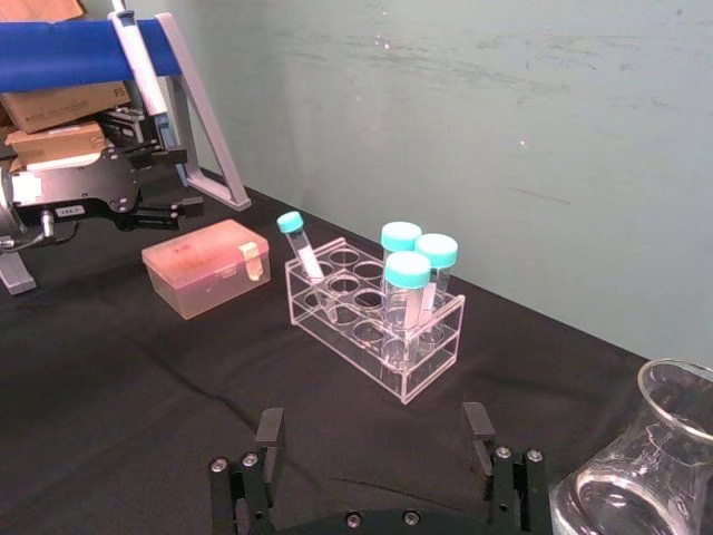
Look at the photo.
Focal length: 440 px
Out of the surface at column 442, row 114 and the surface at column 40, row 129, which is closer in?

The surface at column 442, row 114

farther from camera: the surface at column 164, row 59 or the surface at column 680, row 315?

The surface at column 680, row 315

Please estimate how far the surface at column 33, row 396 lies from the surface at column 442, row 114. A rough figure will do.

About 78 cm

How far off is the surface at column 198, row 211 from whoever took this picture? A rough figure will do.

About 40 cm

Compute the depth of the surface at column 675, row 279 in camera coordinates. A rough figure will do.

About 70 cm

Could you check if the surface at column 33, row 396 is closer to the camera than 60 cm?

Yes

how far is the surface at column 675, row 279 from the surface at column 40, row 129 in real life
A rough figure will do.

About 203 cm

